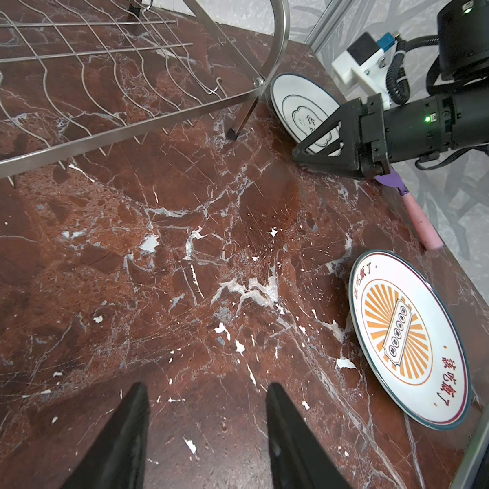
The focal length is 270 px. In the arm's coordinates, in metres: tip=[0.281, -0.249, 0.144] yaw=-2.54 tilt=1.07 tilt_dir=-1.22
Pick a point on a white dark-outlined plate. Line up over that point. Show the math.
White dark-outlined plate: at (404, 327)
Spot straight below the gripper: (131, 413)
Error right in the picture ≈ 0.342 m
Error up in the picture ≈ 0.092 m
Picture right, in the arm's axes = (cos(yaw), sin(yaw)) = (cos(-2.54), sin(-2.54)) = (-0.824, -0.566)
Picture up, in the arm's axes = (-sin(yaw), cos(yaw)) = (0.566, -0.824)
Move = error right × picture right + error up × picture up = 0.342 × (-0.824, -0.566) + 0.092 × (0.566, -0.824) = (-0.230, -0.269) m
New position = tip + move = (0.281, -0.249) + (-0.230, -0.269) = (0.051, -0.518) m
Distance to move = √((-0.230)² + (-0.269)²) = 0.354 m
Lined up to begin with (within 0.02 m)? 0.354 ≥ 0.02, so no
